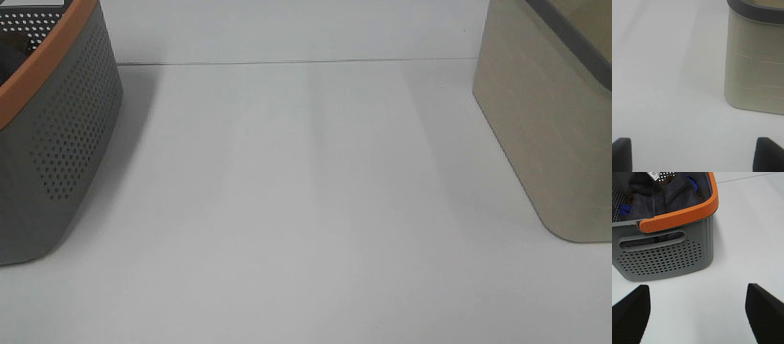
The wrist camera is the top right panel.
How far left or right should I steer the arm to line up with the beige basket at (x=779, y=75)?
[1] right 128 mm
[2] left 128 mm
[1] right 128 mm
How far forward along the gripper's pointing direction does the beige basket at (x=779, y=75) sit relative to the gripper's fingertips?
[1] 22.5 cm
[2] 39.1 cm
[1] 22.5 cm
